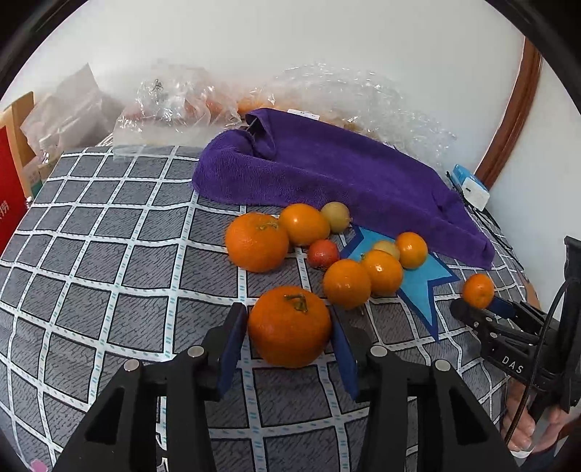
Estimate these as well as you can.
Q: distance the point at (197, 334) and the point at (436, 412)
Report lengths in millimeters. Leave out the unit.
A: 113
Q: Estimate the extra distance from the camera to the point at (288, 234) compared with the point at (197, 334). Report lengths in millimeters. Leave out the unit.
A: 47
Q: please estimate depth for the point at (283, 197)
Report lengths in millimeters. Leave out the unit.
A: 185
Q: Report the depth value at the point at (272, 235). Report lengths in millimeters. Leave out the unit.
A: 134
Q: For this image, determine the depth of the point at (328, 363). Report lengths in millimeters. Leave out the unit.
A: 114
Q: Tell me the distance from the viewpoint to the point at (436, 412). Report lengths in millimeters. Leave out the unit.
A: 43
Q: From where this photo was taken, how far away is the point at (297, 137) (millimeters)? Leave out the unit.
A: 310
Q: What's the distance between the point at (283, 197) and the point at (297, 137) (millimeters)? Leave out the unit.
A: 180
